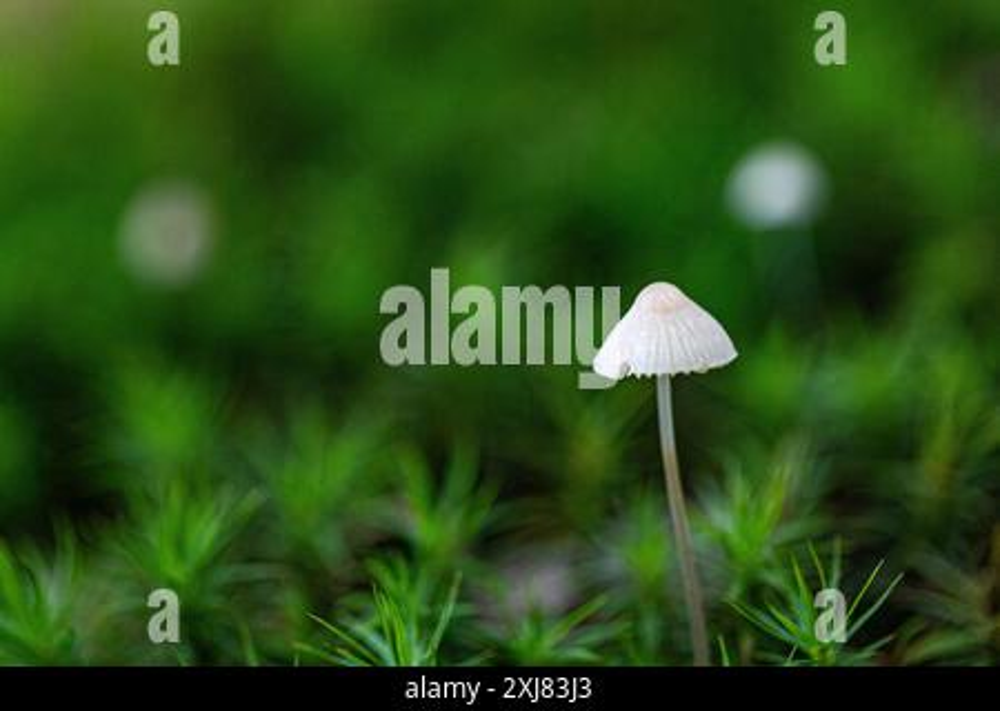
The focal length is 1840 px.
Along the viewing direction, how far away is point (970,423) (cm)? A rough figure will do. around 23 cm
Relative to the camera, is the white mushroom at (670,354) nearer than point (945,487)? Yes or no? yes
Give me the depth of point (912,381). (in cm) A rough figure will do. around 24 cm
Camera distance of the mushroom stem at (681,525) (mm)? around 189 mm
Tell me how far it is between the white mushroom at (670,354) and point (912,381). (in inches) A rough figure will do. around 3 in
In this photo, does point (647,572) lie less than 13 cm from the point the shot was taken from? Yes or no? no
